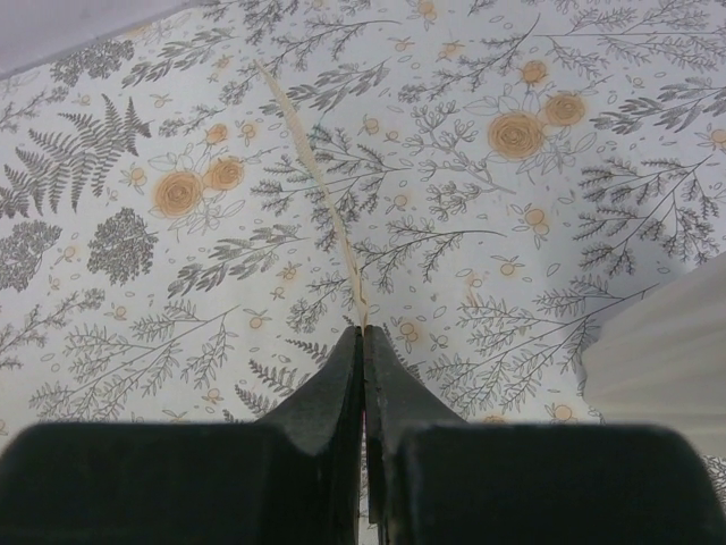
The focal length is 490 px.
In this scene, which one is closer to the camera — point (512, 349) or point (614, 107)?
point (512, 349)

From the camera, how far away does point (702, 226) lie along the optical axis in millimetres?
316

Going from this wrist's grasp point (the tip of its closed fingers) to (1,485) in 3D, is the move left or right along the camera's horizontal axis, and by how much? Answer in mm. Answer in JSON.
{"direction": "left", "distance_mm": 24}

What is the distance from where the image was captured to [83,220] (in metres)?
0.393

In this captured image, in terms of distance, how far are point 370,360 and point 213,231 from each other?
287 millimetres

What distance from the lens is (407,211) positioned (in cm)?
35.2

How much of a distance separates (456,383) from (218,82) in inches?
12.21

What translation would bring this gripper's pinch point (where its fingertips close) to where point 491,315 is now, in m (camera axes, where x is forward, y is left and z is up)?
(0.172, -0.084, -0.008)

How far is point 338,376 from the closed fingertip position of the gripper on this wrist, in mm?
47

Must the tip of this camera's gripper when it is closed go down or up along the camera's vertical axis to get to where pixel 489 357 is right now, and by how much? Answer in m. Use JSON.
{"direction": "down", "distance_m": 0.034}

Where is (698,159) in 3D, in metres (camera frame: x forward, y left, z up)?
(0.330, -0.228, 0.077)

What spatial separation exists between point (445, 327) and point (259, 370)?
129mm

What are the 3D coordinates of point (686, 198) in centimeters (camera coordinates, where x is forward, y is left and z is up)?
(32.4, -21.6, 5.0)

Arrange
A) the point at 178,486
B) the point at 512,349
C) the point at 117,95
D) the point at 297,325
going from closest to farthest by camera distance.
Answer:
1. the point at 178,486
2. the point at 512,349
3. the point at 297,325
4. the point at 117,95

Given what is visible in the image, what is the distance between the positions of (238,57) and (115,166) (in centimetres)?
13.8

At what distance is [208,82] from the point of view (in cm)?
41.5

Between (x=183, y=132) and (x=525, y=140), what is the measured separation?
0.270 meters

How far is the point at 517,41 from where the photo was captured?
379mm

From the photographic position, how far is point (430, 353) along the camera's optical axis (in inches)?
12.61

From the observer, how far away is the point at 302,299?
1.132ft

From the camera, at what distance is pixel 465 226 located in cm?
34.2

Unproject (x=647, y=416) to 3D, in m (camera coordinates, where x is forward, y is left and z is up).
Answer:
(0.229, -0.134, -0.068)

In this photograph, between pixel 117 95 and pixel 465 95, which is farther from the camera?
pixel 117 95

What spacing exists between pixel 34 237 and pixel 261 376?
0.229 metres

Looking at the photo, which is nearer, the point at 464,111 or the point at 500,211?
the point at 500,211

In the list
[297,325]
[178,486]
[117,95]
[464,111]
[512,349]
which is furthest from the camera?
[117,95]

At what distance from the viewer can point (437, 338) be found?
32.3cm
